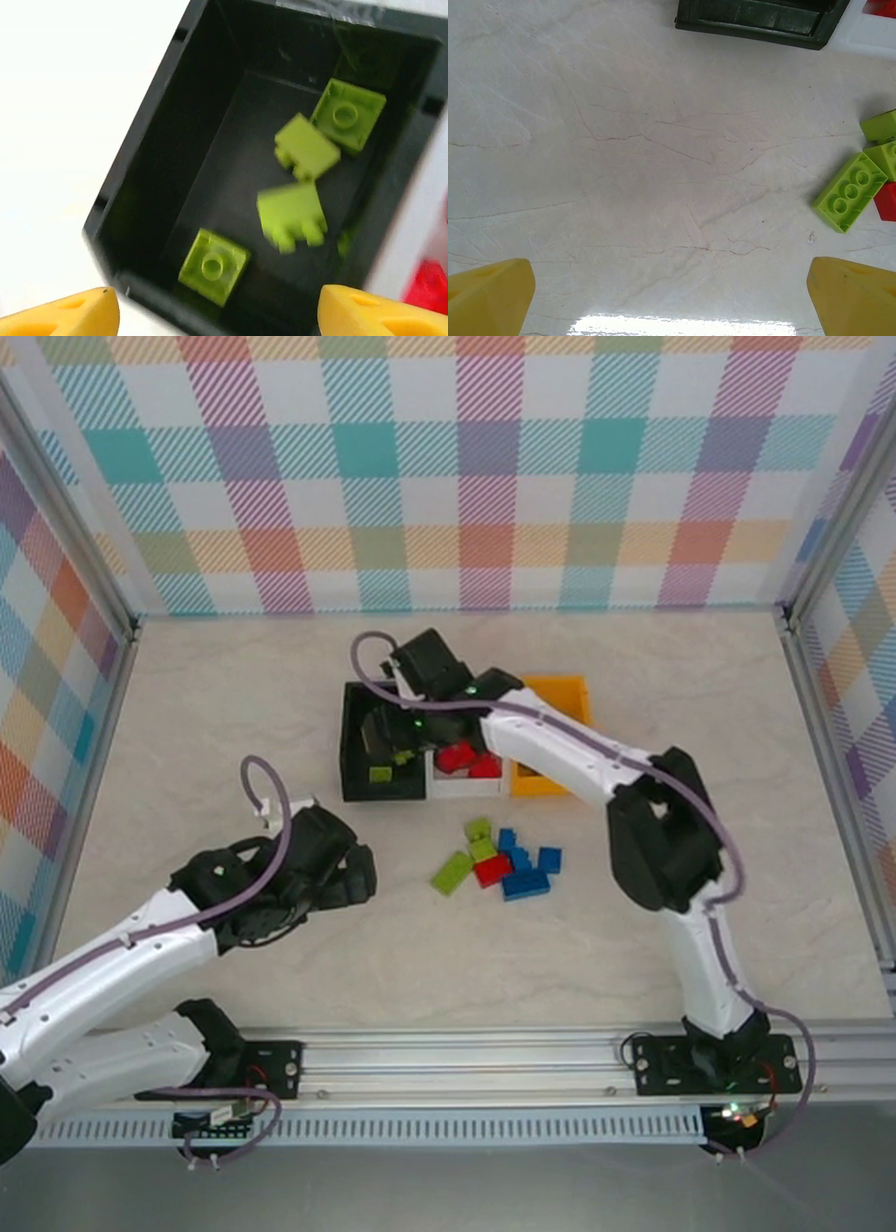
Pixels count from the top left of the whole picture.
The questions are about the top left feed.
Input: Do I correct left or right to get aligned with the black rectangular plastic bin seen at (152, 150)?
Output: left
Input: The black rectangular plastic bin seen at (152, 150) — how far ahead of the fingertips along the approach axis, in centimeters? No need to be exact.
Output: 8
